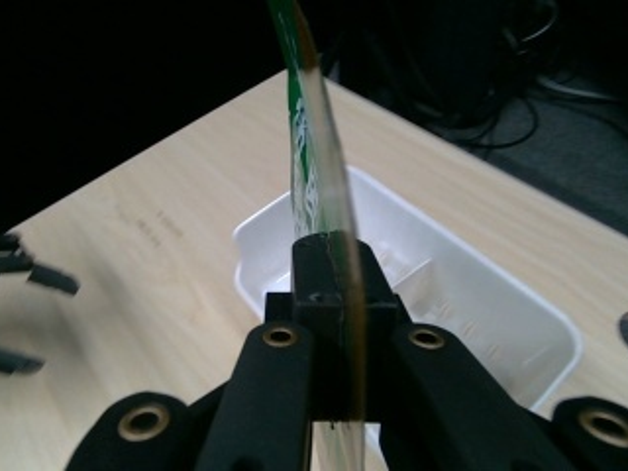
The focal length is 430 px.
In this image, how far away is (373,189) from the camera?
1.223 ft

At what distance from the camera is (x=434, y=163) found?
506 mm

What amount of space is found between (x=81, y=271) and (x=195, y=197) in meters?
0.151

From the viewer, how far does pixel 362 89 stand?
5.030 feet

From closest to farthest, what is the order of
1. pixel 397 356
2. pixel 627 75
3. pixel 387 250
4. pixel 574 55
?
pixel 397 356, pixel 387 250, pixel 627 75, pixel 574 55

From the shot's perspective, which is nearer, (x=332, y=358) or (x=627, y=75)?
(x=332, y=358)

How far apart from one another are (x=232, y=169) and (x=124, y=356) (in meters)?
0.252

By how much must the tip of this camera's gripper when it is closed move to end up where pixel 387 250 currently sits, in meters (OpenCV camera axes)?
(0.068, 0.007, 0.297)

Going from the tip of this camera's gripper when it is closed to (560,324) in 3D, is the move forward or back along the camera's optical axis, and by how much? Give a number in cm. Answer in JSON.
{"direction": "forward", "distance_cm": 18.3}

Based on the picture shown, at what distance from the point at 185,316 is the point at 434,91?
1205 mm

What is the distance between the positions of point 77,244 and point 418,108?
4.071ft

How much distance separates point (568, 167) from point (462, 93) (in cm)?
39.5

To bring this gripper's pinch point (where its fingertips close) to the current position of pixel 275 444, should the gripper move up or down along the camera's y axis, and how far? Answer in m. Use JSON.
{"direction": "down", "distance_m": 0.018}

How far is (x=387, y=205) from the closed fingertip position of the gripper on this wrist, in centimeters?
26.7

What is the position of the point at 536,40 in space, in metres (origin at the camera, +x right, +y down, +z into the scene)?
(0.727, -0.641, 1.444)

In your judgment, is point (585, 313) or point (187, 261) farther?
point (187, 261)

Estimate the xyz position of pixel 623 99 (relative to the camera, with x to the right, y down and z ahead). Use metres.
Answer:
(0.998, -0.443, 1.447)

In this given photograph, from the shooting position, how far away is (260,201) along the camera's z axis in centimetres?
49.1

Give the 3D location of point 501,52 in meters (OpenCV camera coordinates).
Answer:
(0.597, -0.588, 1.404)

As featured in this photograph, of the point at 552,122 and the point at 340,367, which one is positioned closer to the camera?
the point at 340,367

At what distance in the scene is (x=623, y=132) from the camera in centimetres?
142.3

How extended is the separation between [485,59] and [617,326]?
1088mm

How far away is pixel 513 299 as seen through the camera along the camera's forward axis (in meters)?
0.317

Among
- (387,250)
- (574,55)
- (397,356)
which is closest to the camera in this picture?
(397,356)

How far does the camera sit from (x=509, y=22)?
4.527ft

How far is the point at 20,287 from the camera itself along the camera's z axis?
1.448ft

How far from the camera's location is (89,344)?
396 millimetres
